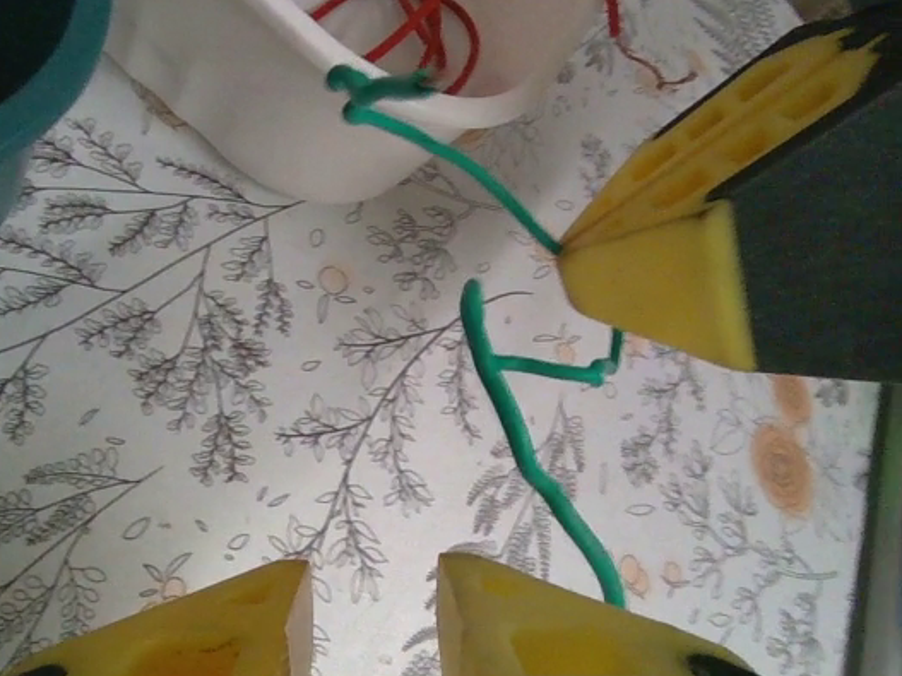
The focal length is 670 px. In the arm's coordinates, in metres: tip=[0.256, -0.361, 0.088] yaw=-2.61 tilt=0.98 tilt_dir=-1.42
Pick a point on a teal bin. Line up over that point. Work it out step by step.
Teal bin: pixel (21, 2)
Where the gripper would land: (227, 614)
Error right in the picture ≈ -0.066 m
Error up in the picture ≈ 0.111 m
Picture right, in the arm's axes = (cos(yaw), sin(yaw)) = (cos(-2.61), sin(-2.61)) = (-0.862, -0.507)
Picture up, in the arm's axes = (-sin(yaw), cos(yaw)) = (0.507, -0.862)
Move = error right × picture right + error up × picture up = -0.066 × (-0.862, -0.507) + 0.111 × (0.507, -0.862) = (0.113, -0.062) m
Target = tip + move = (0.256, -0.361) + (0.113, -0.062) = (0.369, -0.423) m
Distance to move = √(0.113² + (-0.062)²) = 0.129 m
Already lined up (within 0.02 m)? 0.129 ≥ 0.02, so no
